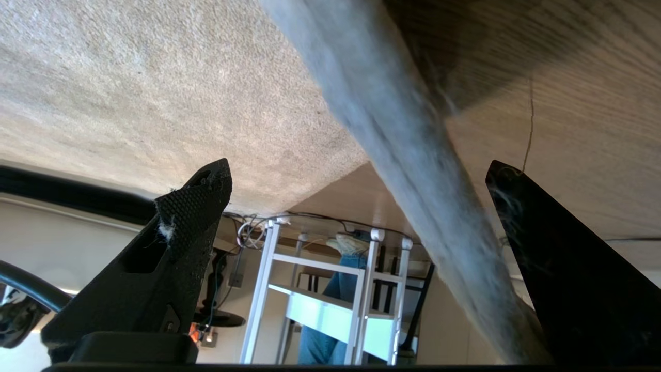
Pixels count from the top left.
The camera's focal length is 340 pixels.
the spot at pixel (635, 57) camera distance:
23.0cm.
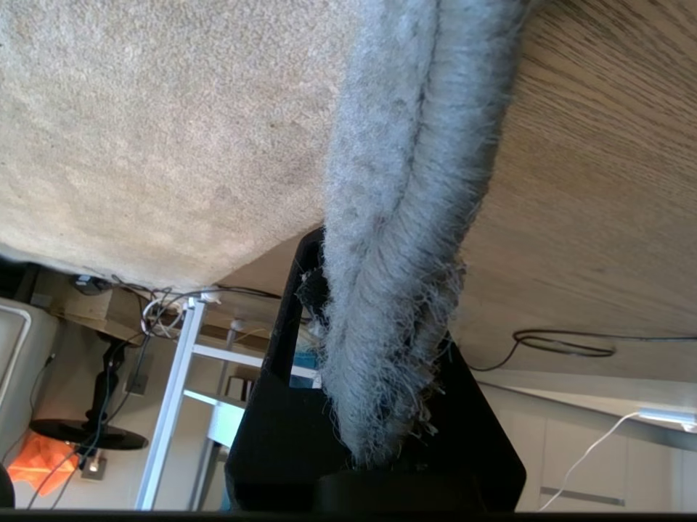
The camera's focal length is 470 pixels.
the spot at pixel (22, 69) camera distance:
34.3cm.
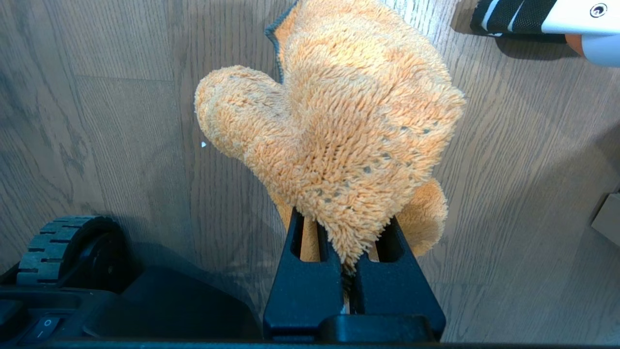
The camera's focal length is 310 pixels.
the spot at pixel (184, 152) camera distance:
42.7cm.
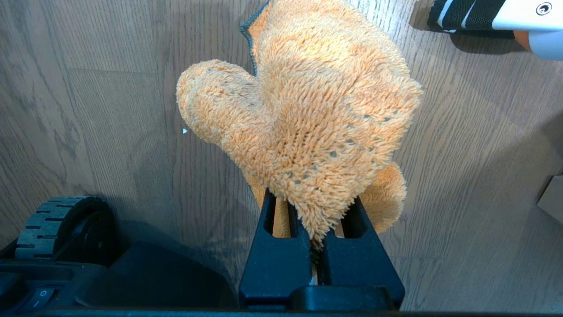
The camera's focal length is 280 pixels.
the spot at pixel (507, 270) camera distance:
51.0cm.
